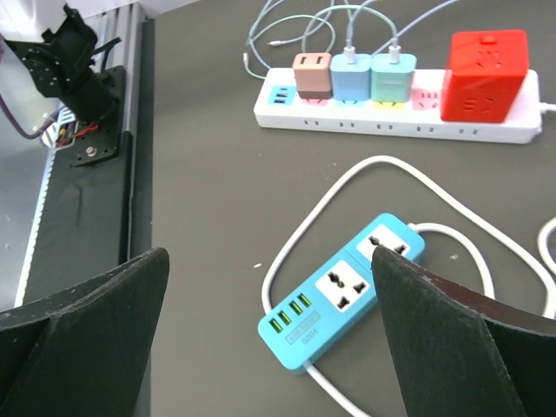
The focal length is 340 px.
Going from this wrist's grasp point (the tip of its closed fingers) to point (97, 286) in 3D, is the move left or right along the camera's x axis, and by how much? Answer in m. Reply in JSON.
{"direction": "left", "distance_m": 0.049}

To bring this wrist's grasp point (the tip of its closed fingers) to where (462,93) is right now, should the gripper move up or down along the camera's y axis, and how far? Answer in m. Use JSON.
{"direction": "up", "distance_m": 0.130}

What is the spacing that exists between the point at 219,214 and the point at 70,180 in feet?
0.763

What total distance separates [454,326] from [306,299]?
211mm

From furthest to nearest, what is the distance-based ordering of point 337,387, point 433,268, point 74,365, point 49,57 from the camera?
point 49,57 → point 433,268 → point 337,387 → point 74,365

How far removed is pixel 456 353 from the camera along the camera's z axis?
8.2 centimetres

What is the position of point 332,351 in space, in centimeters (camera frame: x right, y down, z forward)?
(4.7, 12.1, 29.4)

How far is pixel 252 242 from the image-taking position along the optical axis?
0.363 metres

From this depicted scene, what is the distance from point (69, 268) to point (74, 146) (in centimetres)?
19.3

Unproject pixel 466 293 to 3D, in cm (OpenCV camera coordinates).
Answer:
(5.7, 2.5, 10.2)

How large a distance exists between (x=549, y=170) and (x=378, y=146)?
165 millimetres

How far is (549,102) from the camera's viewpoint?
1.193 feet

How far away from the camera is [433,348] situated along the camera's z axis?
93mm

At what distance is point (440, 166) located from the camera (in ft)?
1.170

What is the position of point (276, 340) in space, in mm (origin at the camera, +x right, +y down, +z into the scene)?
(-1, 104, 274)

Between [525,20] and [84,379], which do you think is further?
[525,20]

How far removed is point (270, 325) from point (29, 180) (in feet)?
1.425

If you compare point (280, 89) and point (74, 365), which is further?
point (280, 89)

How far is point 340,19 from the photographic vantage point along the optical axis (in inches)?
20.03

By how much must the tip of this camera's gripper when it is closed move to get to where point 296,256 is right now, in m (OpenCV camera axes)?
(0.023, 0.026, 0.195)

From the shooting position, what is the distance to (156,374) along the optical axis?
1.046 ft

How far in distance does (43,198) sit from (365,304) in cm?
43.9

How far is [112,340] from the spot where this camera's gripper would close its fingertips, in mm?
70

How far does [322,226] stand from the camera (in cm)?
35.4

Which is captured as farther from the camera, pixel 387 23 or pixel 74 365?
pixel 387 23

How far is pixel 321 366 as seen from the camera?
29.0cm

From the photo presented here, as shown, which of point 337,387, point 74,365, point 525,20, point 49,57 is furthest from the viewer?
point 525,20
